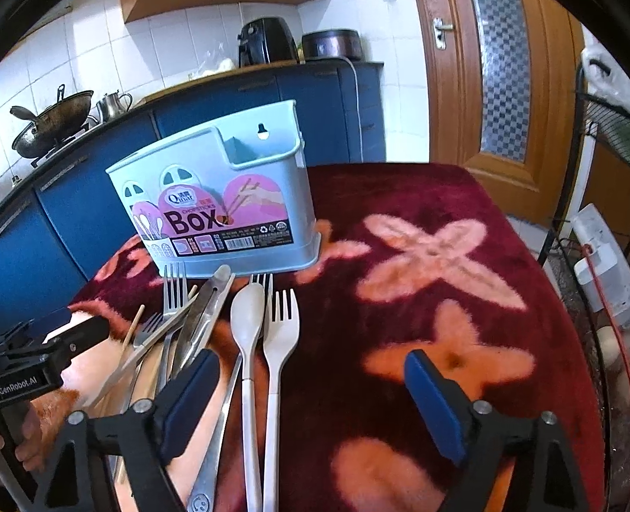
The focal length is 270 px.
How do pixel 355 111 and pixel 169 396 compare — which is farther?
pixel 355 111

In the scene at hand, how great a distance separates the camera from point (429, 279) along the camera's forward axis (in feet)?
0.663

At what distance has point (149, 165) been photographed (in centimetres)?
18.5

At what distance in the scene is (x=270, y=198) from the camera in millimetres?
204

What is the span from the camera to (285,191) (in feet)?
0.660

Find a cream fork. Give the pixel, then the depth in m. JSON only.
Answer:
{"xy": [281, 327], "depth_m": 0.175}

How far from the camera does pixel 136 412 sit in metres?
0.057

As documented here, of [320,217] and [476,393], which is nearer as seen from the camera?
[476,393]

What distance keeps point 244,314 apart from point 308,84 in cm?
106.4

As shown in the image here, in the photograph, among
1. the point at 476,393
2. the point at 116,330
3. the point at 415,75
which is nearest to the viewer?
the point at 476,393

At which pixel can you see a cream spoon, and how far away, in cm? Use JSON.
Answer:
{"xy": [247, 314], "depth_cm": 17.4}

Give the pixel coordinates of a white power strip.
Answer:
[604, 262]

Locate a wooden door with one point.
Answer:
(496, 80)

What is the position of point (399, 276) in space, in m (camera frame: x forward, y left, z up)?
(0.210, -0.069, -0.016)

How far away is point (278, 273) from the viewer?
0.792 ft

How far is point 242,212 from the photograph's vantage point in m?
0.210

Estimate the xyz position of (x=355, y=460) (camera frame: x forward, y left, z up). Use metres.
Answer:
(0.103, -0.021, -0.101)

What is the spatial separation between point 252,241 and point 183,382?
161 millimetres

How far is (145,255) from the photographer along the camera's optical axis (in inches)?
12.67

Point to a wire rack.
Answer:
(621, 130)

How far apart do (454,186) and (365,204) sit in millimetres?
143

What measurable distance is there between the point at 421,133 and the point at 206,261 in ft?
4.878

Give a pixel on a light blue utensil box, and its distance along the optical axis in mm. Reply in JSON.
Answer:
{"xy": [223, 206], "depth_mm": 206}
